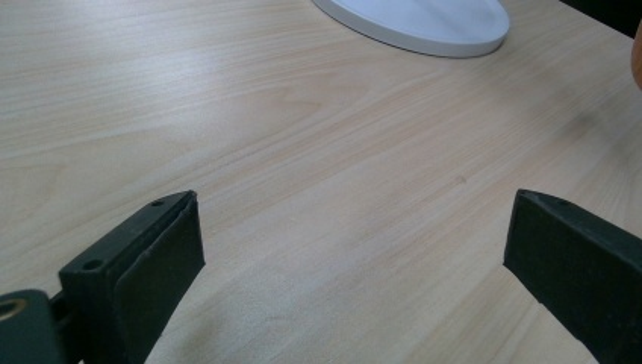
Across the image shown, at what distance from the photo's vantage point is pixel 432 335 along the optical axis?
12.7 centimetres

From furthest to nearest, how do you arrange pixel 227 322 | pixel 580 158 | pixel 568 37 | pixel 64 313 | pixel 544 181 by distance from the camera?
pixel 568 37 → pixel 580 158 → pixel 544 181 → pixel 227 322 → pixel 64 313

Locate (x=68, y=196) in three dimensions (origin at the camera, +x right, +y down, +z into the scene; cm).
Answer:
(-10.3, 0.6, 13.3)

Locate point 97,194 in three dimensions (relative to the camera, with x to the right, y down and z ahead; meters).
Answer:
(-0.093, 0.006, 0.136)

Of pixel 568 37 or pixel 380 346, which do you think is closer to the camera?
pixel 380 346

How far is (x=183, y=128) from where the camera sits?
16.8 centimetres

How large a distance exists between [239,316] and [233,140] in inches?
3.45

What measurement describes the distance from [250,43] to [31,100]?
128mm

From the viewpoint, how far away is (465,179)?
18.5 cm

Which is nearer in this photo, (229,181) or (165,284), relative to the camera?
(165,284)

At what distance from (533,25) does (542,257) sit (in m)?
0.386

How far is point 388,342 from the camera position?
12.3 centimetres

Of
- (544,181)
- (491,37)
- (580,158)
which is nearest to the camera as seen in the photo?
(544,181)

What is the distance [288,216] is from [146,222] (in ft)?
0.260

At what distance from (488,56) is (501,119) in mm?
87

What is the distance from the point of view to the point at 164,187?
144mm

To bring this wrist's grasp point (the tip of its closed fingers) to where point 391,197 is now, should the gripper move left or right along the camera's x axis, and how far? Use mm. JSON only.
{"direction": "right", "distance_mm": 26}

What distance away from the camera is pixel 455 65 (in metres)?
0.263

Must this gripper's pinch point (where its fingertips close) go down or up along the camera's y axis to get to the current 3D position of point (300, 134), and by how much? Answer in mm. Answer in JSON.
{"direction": "up", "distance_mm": 33}

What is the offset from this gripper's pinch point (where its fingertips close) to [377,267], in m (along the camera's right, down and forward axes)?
(0.014, 0.030, 0.028)

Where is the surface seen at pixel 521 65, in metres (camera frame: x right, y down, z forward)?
(0.178, -0.102, 0.287)

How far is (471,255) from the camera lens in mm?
154

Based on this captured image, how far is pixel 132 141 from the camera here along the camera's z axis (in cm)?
15.6

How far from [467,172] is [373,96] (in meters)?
0.076

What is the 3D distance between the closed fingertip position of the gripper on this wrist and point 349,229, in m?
0.040

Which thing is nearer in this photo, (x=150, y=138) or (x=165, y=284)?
(x=165, y=284)

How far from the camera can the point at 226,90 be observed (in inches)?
7.52
